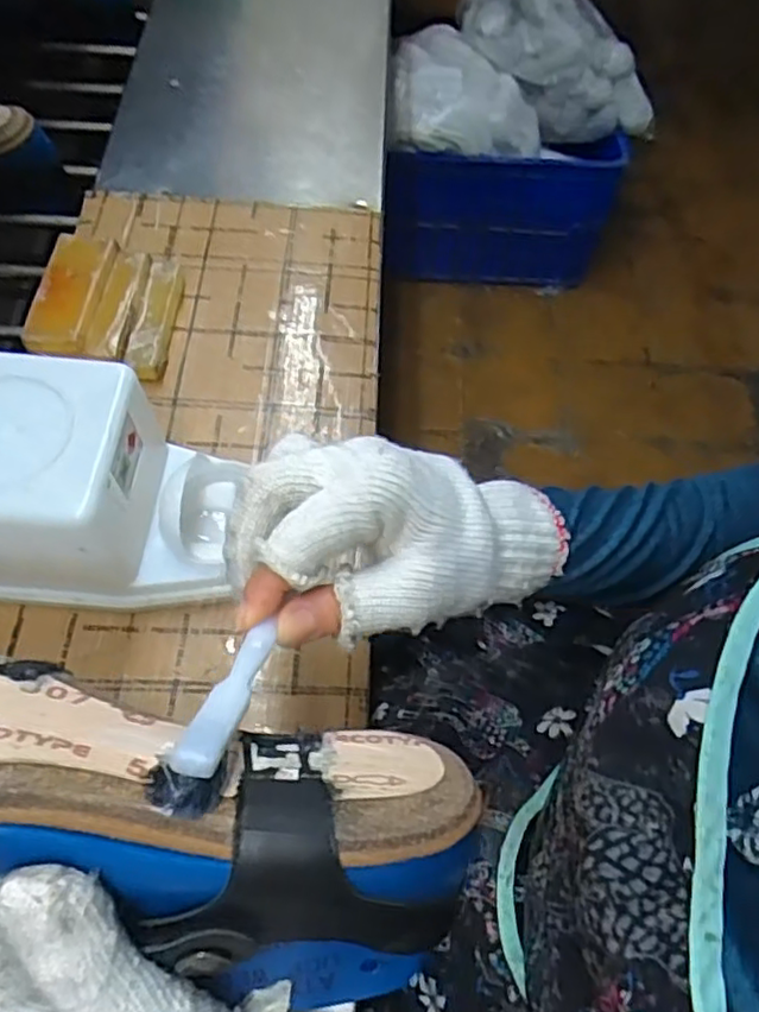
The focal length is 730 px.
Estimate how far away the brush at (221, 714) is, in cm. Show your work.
Opposite edges: (266, 620), (195, 817)
Real size across the line of sight ≈ 6.7 cm
Size in the image = √((266 − 195)² + (817 − 620)²) = 209 px
Distance = focal length × real size ÷ size in the image = 730 × 6.7 ÷ 209 = 23.4 cm
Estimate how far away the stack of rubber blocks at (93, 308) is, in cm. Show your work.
Opposite edges: (38, 288), (175, 323)
Real size across the line of sight ≈ 9.6 cm
Size in the image = √((175 − 38)² + (323 − 288)²) = 141 px
Distance = focal length × real size ÷ size in the image = 730 × 9.6 ÷ 141 = 49.7 cm
